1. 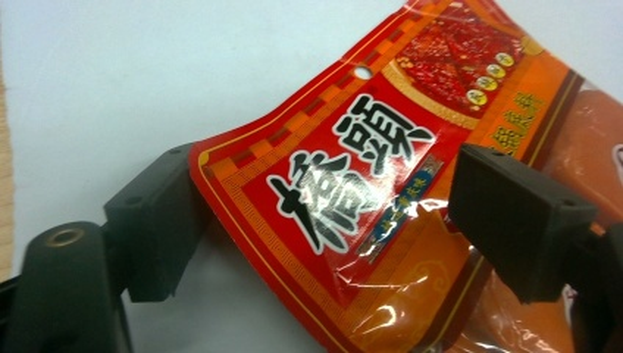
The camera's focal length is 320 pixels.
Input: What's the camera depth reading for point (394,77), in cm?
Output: About 13.7 cm.
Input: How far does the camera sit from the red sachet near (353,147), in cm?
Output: I'd say 11.5 cm.
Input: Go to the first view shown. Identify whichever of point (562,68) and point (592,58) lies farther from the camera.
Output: Point (592,58) is further away.
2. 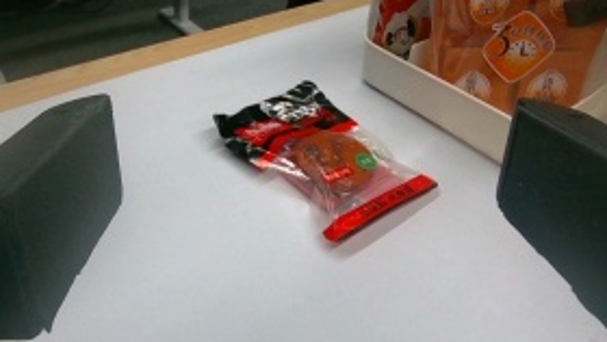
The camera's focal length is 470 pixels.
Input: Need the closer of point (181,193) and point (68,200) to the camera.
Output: Point (68,200), by the look of it.
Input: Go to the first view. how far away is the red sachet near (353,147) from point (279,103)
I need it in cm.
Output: It comes to 3.2 cm.
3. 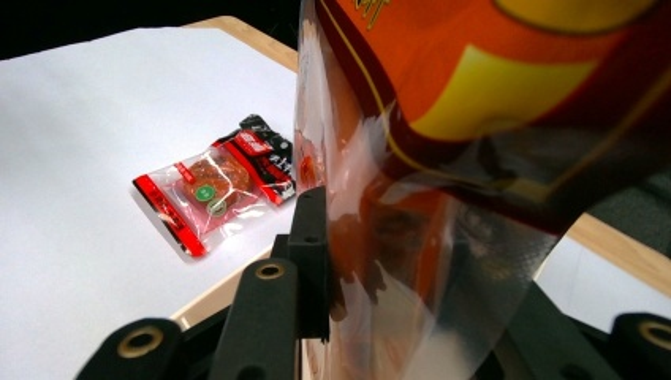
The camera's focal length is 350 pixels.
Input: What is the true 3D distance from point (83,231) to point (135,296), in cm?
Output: 8.7 cm
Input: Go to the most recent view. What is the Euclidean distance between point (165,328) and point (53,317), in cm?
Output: Best guess: 26.3 cm.
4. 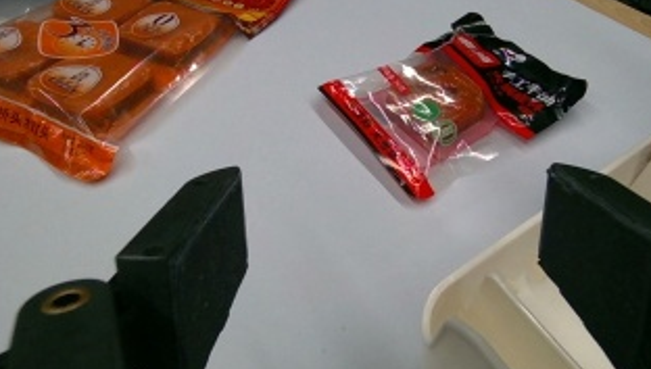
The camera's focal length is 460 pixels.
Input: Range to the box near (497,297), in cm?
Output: About 15.5 cm.
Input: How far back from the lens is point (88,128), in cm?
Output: Looks like 28.0 cm.
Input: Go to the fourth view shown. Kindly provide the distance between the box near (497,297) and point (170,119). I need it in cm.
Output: Around 23.7 cm.
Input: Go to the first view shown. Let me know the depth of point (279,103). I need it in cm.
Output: The camera is 12.1 cm from point (279,103).
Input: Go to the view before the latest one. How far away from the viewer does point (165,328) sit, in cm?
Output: 6.1 cm from the camera.
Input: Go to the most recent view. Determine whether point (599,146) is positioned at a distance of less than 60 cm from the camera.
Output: Yes
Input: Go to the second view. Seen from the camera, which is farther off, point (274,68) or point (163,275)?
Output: Point (274,68) sits farther back.
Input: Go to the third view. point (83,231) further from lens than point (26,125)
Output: No
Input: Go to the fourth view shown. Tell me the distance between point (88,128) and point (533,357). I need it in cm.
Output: Straight line: 26.5 cm.
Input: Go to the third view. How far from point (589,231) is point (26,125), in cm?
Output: Close to 63.0 cm.
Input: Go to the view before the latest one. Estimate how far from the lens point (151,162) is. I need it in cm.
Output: 36.3 cm, roughly.
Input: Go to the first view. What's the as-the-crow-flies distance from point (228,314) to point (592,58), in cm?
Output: Just about 23.4 cm.
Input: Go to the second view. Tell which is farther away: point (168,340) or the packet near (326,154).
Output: The packet near (326,154) is further.
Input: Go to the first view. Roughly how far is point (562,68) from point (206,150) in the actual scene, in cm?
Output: They're about 16.5 cm apart.
